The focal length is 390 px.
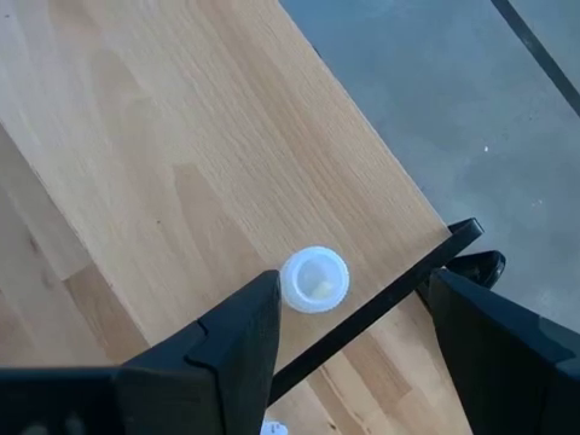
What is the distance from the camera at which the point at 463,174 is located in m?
1.375

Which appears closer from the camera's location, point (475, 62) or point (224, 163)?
point (224, 163)

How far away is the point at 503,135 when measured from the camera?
4.671 ft

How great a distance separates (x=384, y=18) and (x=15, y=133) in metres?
1.526

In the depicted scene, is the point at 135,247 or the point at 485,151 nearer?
the point at 135,247

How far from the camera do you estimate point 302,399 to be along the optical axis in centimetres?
37.4

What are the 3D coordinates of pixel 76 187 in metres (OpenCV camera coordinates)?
(-0.127, -0.018, 0.246)

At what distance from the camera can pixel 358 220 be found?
10.18 inches

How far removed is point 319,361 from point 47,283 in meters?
0.290

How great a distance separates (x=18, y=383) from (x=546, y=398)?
6.8cm

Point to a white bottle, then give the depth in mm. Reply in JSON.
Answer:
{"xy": [315, 279], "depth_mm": 182}

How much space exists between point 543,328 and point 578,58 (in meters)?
1.997

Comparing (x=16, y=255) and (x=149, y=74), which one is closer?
(x=149, y=74)

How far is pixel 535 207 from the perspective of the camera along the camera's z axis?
1374 millimetres

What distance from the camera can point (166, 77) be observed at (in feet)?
0.879

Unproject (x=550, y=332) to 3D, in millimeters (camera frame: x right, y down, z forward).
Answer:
(46, 20, 64)

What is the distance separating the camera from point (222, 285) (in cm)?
24.2

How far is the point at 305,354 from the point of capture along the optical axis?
0.208 m
